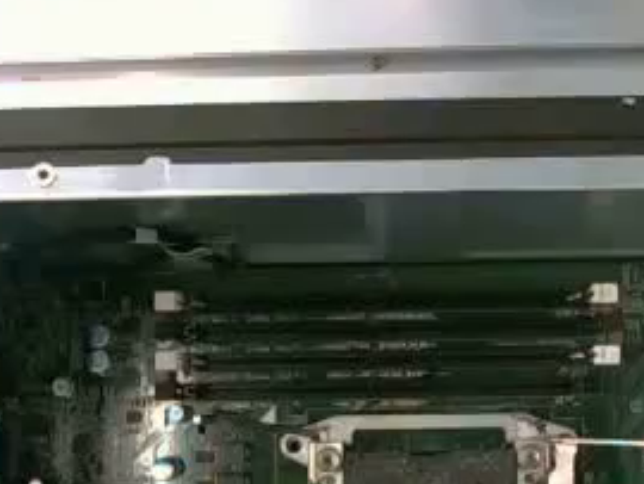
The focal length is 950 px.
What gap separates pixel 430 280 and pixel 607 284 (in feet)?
0.198

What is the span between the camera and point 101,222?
284mm

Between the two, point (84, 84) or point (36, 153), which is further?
point (84, 84)

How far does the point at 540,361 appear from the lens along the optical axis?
32.2 cm

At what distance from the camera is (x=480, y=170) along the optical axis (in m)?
0.187

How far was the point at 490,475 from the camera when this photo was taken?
31.6cm

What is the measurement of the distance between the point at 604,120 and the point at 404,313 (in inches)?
6.06

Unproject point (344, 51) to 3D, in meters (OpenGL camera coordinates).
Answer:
(0.009, 0.073, -0.375)

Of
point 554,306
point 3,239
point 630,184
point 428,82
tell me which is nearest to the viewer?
point 630,184

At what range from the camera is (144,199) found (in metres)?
0.195

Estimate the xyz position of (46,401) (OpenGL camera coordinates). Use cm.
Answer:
(-9.7, -5.7, -33.6)

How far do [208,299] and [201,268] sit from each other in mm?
11

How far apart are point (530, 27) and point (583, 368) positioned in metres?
0.136

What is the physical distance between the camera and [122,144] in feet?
0.634

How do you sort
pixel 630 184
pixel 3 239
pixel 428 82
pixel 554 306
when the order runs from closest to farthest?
pixel 630 184, pixel 3 239, pixel 554 306, pixel 428 82

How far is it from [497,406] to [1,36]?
0.239 metres

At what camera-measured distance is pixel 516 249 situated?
0.317 m

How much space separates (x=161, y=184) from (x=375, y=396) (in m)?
0.157

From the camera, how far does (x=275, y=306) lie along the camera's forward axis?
0.334 metres

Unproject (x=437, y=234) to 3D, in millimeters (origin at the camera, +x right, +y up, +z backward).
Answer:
(36, 2, -292)

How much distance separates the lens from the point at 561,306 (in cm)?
32.4

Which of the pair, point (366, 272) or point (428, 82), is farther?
point (428, 82)

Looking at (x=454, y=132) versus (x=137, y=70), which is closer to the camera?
(x=454, y=132)
